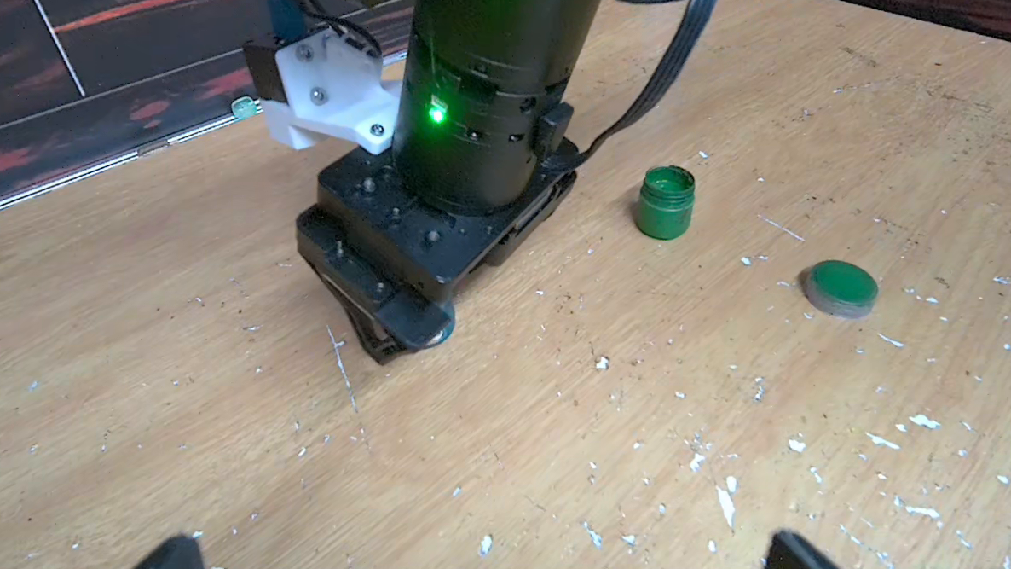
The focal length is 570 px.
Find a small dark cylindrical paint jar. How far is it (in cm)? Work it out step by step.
Location: (669, 184)
Edges: (660, 239), (671, 166)
Apparent span = √((671 − 660)² + (239 − 166)²) = 74 px
Physical span ≈ 4.4 cm
Depth = focal length × physical span ÷ apparent span = 570 × 4.4 ÷ 74 = 33.9 cm
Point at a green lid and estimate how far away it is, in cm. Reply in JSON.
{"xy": [840, 287], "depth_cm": 30.9}
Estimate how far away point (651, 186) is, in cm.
34.8
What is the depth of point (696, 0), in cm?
19.7
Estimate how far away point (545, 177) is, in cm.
25.6
